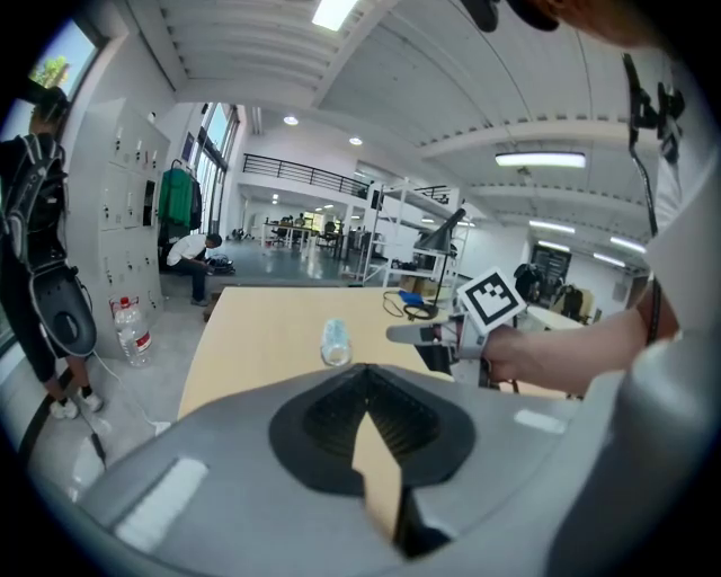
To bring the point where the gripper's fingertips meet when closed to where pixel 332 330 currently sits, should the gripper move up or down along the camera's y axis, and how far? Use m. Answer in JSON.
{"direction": "down", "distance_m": 0.070}

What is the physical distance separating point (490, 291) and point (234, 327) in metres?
0.57

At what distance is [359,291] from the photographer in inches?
35.57

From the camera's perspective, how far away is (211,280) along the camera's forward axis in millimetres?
1703

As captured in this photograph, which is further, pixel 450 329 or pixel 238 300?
pixel 238 300

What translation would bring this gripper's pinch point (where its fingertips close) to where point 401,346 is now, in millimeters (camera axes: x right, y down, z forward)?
(108, 140, 374)

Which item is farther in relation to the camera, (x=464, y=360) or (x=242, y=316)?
(x=242, y=316)

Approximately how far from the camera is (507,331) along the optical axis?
0.569 ft

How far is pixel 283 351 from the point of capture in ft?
1.21

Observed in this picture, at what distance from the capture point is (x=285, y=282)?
7.603ft

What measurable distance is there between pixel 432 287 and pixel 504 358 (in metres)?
3.07

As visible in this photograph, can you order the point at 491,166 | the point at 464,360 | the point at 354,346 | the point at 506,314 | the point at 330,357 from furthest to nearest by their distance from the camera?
the point at 491,166
the point at 354,346
the point at 330,357
the point at 464,360
the point at 506,314

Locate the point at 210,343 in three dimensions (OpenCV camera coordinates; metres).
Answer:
(-0.363, 0.145, 0.309)

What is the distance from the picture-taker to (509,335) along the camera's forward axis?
0.559ft

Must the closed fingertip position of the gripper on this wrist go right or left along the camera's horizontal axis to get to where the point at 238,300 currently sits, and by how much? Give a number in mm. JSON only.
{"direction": "left", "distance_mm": 463}

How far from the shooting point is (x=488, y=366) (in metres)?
0.19

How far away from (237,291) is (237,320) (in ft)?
0.78

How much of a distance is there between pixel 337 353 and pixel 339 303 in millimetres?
358

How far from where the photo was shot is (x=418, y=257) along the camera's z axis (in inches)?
136.61

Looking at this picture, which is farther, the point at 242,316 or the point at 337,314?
the point at 337,314

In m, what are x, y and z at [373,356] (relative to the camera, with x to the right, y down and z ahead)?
(0.027, 0.193, 0.418)

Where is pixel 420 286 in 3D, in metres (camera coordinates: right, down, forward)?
(1.038, 0.080, 2.946)

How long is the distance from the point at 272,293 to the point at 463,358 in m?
0.70

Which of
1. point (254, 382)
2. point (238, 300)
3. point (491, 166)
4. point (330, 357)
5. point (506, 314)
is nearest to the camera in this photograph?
point (506, 314)

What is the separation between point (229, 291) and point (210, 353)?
0.38m

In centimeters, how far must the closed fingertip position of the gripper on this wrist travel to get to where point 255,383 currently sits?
29.3

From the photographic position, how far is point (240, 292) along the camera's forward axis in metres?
0.60
